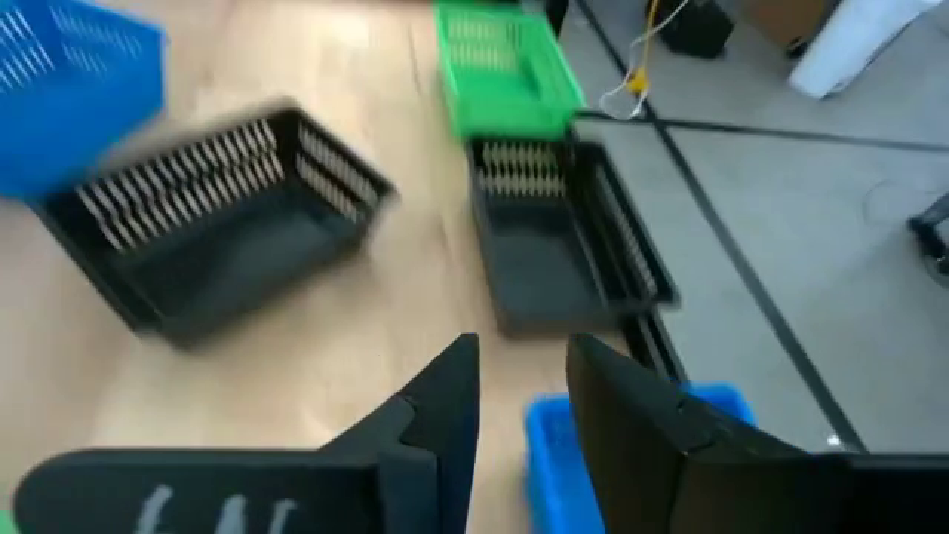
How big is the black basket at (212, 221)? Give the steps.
True size: about 15.6 cm
Edge pixels: (95, 285), (342, 142)
Apparent size = sqrt((342 - 95)^2 + (285 - 142)^2) = 285 px
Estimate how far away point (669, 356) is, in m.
0.298
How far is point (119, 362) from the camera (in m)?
0.248
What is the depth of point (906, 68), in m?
3.217
